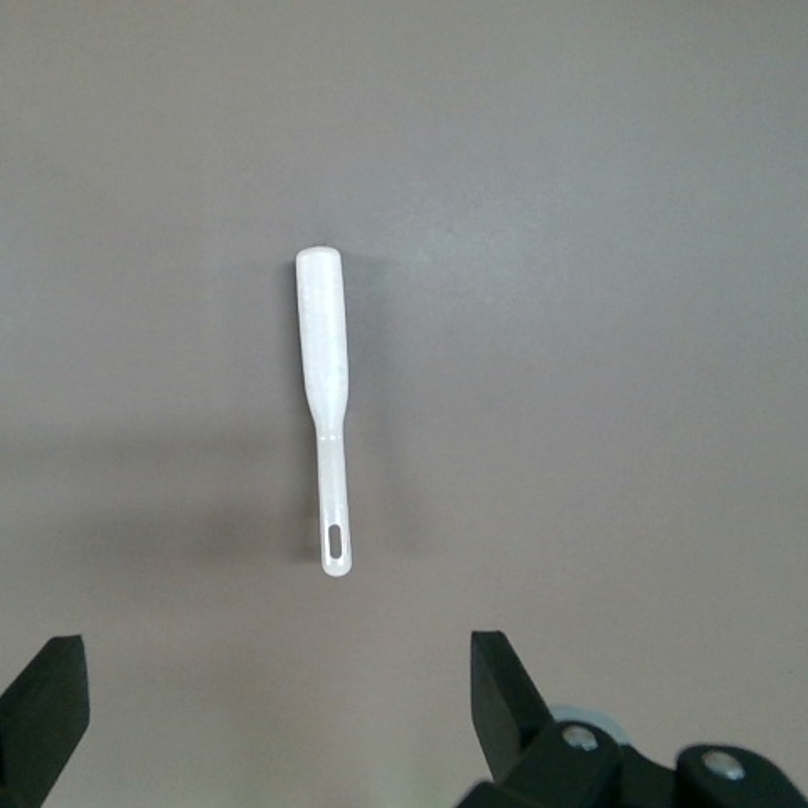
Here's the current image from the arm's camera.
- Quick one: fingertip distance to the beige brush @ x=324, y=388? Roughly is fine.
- approx. 41 centimetres
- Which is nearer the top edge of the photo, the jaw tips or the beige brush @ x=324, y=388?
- the beige brush @ x=324, y=388
